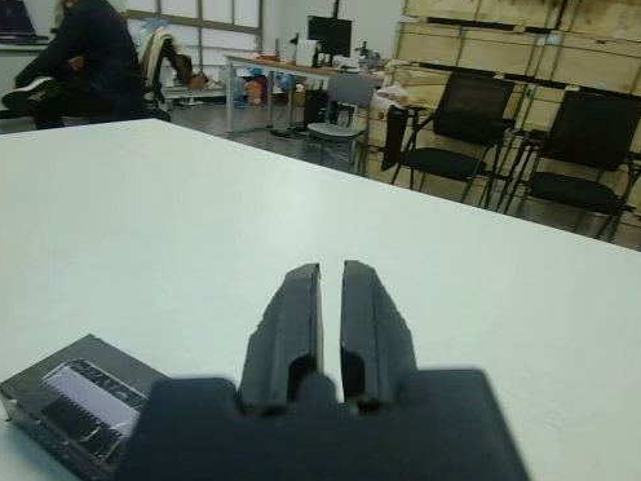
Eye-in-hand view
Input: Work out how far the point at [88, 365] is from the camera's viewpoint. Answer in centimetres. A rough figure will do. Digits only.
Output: 21
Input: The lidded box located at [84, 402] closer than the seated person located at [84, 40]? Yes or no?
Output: yes
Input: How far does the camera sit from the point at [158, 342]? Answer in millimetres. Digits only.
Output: 263
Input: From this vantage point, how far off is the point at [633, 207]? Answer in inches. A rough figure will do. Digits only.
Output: 88
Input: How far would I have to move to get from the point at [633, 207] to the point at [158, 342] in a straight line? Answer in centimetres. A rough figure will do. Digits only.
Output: 278
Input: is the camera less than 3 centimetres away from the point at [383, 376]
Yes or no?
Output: no
